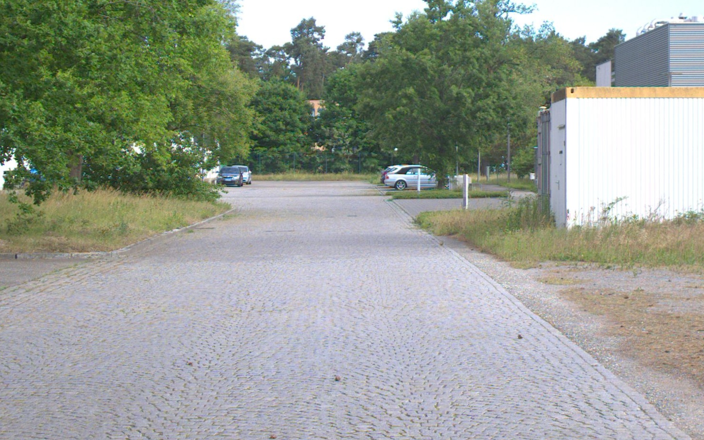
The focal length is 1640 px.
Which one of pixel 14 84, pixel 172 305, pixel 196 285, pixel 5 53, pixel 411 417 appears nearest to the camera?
pixel 411 417

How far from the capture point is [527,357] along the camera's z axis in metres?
12.7

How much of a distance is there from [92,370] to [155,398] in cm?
157

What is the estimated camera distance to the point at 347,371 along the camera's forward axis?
11885mm

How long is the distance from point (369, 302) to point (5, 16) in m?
15.7

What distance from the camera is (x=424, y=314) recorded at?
1635cm

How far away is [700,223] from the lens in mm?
26341

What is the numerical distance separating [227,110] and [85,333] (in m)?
41.2

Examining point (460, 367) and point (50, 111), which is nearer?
point (460, 367)

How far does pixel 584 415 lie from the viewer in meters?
9.85

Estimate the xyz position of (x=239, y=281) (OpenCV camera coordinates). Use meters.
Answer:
(-1.47, 0.79, 21.37)

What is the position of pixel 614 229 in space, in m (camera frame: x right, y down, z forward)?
(4.25, 0.15, 26.49)

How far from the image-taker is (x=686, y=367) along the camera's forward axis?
12063mm

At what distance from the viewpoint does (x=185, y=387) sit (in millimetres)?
11315

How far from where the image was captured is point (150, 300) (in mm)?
18438

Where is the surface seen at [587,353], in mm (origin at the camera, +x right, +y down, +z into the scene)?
(1856, 1047, 12918)

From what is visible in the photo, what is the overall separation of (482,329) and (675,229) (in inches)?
461

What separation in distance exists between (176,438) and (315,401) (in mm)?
1510

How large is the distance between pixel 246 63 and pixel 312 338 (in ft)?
114

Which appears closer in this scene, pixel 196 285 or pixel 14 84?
pixel 196 285

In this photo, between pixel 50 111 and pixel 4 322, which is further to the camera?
pixel 50 111

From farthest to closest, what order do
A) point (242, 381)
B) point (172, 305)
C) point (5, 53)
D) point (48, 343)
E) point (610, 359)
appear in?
point (5, 53) > point (172, 305) > point (48, 343) > point (610, 359) > point (242, 381)

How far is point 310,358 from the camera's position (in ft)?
42.0
